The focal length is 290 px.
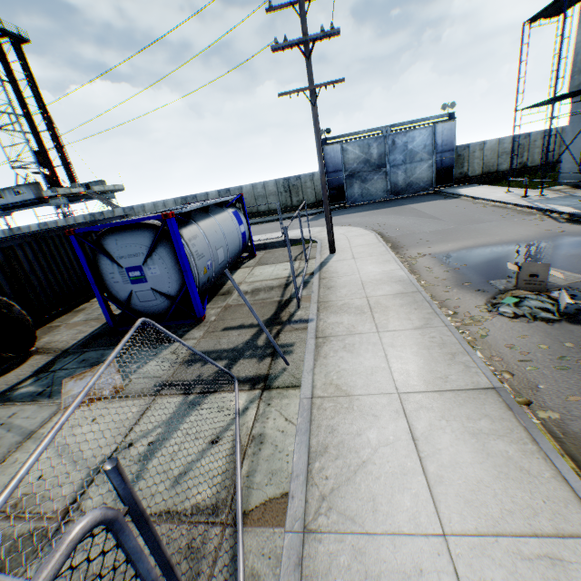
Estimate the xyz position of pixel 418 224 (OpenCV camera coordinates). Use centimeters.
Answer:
(689, -356, 1570)

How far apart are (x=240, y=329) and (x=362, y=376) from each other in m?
3.51

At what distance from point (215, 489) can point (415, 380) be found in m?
3.24

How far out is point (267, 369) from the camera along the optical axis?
18.2ft

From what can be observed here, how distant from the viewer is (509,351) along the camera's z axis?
5.16m

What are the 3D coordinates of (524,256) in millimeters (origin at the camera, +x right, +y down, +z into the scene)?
(7311, -1065, 9086)

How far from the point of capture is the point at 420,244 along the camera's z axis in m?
12.2

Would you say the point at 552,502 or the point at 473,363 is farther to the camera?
the point at 473,363

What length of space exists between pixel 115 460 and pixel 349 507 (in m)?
2.67

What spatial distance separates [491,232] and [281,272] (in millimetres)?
8849

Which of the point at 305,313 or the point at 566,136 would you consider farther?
the point at 566,136

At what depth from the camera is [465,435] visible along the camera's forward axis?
142 inches

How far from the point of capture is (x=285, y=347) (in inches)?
244

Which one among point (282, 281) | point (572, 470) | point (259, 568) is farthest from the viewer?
point (282, 281)

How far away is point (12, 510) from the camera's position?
3.71 metres

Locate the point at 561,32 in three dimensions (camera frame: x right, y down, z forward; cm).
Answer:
(1270, -1211, 1362)

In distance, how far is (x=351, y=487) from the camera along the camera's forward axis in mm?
3258

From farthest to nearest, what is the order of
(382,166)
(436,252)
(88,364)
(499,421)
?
(382,166) > (436,252) > (88,364) > (499,421)

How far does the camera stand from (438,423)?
12.6 feet

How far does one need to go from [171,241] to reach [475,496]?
25.0 feet

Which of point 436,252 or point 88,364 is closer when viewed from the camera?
point 88,364

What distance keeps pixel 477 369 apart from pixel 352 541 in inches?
126

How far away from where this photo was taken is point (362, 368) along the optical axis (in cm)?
512
